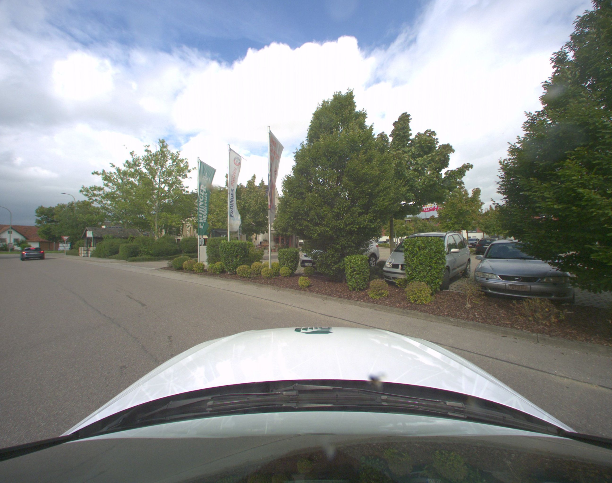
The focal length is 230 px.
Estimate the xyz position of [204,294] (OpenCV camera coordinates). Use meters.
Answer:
(-3.27, 1.68, 7.11)

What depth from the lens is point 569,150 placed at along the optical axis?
296 cm

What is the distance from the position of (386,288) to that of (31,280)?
16.6 m

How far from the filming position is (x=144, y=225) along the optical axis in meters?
39.0

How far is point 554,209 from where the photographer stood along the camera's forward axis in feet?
10.3

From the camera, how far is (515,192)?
405cm

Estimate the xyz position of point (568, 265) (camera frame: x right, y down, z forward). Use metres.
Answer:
(4.75, 0.46, 4.21)

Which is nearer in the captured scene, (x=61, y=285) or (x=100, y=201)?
(x=61, y=285)

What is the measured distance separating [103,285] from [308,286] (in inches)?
342

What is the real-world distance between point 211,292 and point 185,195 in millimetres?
28071

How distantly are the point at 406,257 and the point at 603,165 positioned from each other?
4.42 metres

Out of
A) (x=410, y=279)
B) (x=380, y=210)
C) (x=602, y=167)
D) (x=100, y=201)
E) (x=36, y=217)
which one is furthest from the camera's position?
(x=36, y=217)

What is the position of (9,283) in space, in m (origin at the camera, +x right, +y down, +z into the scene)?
(-13.89, 1.97, 10.57)

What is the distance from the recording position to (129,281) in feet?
33.6

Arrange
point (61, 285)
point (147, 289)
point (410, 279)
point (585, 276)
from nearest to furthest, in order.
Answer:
point (585, 276) → point (410, 279) → point (147, 289) → point (61, 285)

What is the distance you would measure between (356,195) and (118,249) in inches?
1005

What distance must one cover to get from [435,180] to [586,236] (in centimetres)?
577

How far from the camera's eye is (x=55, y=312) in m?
5.55

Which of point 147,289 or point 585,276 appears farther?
point 147,289

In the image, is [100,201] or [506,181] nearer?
[506,181]

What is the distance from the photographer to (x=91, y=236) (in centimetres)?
2794

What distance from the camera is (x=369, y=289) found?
5.83 metres

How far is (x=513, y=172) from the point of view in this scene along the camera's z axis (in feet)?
13.1
